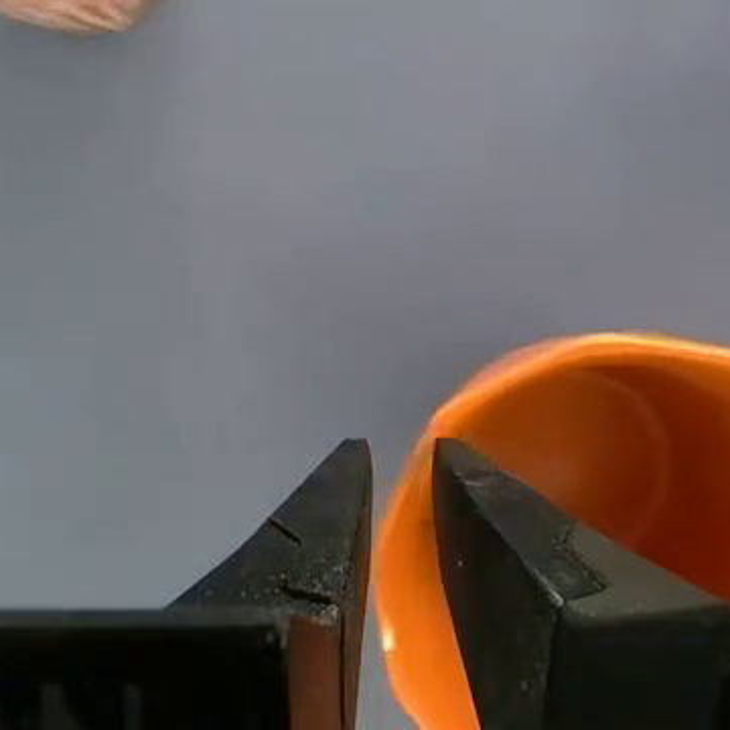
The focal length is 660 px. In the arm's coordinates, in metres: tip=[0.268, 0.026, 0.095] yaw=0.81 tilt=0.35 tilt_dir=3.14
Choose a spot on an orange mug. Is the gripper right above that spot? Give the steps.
Orange mug: pixel (660, 505)
Spot straight below the gripper: (466, 393)
Gap right in the image ≈ 0.052 m
Gap up in the image ≈ -0.023 m
Image right, in the arm's axes = (cos(yaw), sin(yaw)) = (cos(0.81), sin(0.81)) = (0.689, 0.724)
Image up, in the arm's axes = (-sin(yaw), cos(yaw)) = (-0.724, 0.689)
Move = gap right * image right + gap up * image up = 0.052 * (0.689, 0.724) + (-0.023) * (-0.724, 0.689) = (0.052, 0.022) m
New position = tip + move = (0.268, 0.026) + (0.052, 0.022) = (0.320, 0.048) m
Length of the move = sqrt(0.052^2 + 0.022^2) = 0.056 m
Lined up (within 0.02 m)? 0.056 >= 0.02, so no
